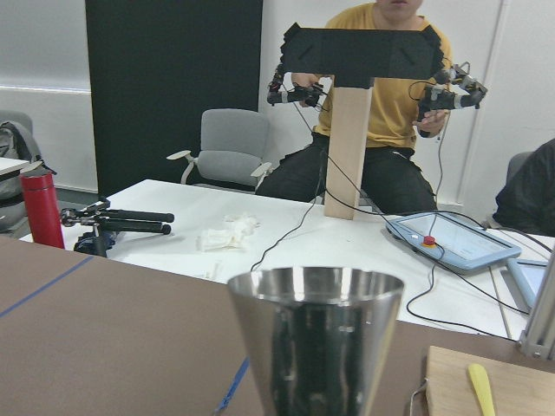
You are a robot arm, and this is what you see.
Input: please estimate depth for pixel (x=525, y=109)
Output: 213.7 centimeters
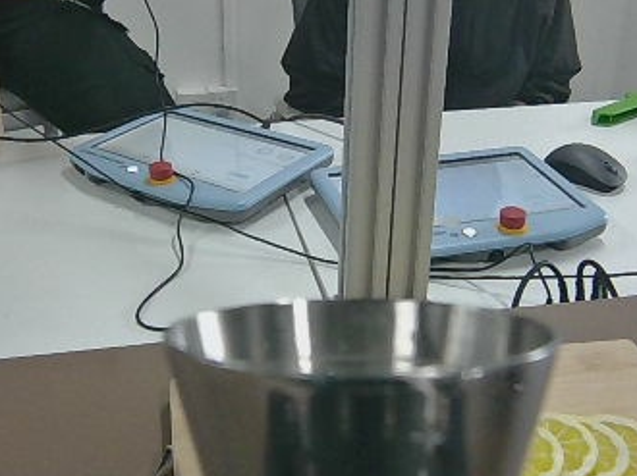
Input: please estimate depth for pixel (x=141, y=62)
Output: 143.8 centimeters
